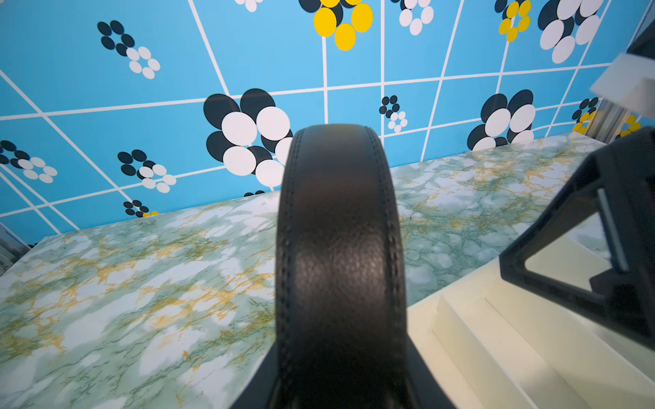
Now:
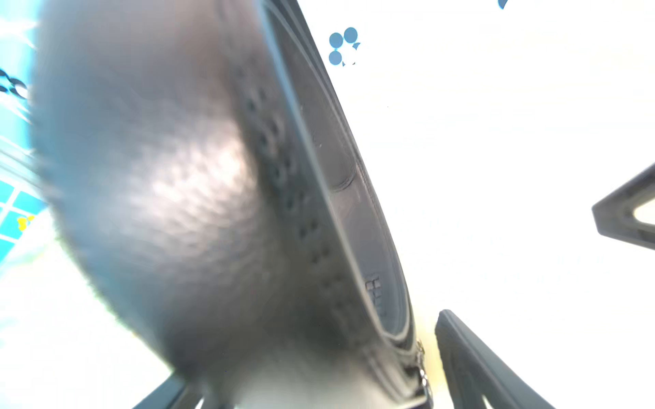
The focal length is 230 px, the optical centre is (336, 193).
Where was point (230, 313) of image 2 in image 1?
moved
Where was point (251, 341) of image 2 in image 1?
moved
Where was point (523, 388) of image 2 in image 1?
moved
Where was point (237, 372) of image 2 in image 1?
moved
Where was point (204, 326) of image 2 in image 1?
moved
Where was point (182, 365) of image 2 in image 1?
on the gripper
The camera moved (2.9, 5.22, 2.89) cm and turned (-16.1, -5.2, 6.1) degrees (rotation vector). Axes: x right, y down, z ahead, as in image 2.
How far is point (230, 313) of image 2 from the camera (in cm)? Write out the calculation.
Match in image 1: it moved, so can't triangulate
Depth ≈ 5.0 cm
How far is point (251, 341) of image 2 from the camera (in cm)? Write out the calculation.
Match in image 1: it moved, so can't triangulate
Depth ≈ 5.3 cm
